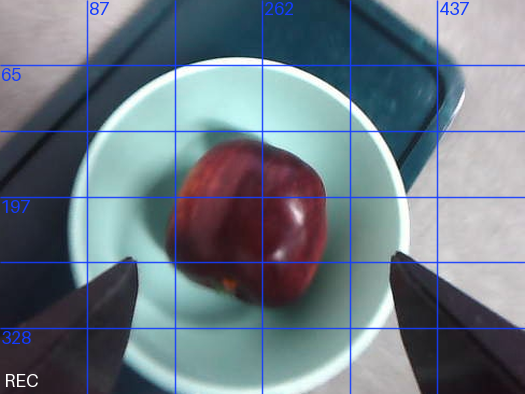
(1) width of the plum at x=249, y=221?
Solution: 6.4 centimetres.
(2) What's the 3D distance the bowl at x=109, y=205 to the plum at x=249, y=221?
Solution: 5.6 centimetres.
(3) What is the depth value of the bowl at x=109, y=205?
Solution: 19.3 centimetres.
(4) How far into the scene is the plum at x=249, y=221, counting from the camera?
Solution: 18.6 centimetres.
